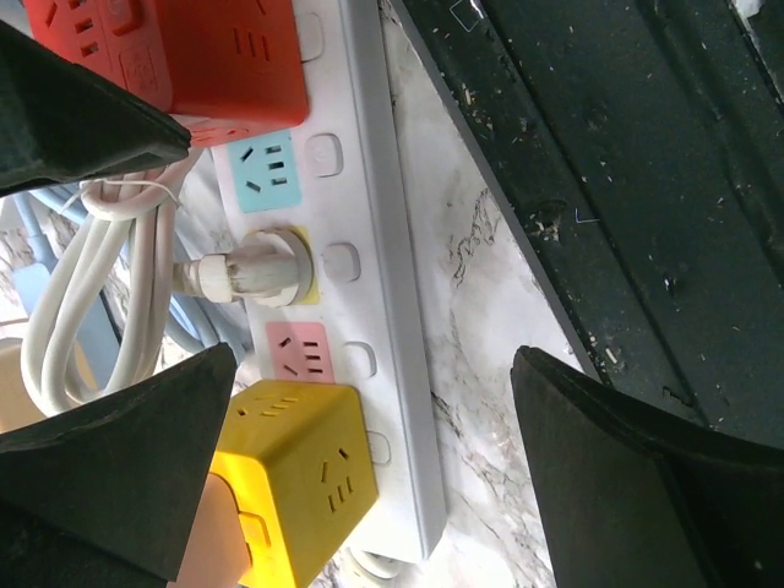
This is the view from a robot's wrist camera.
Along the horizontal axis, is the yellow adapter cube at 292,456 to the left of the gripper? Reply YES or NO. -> YES
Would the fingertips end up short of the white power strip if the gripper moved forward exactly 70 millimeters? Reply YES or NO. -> NO
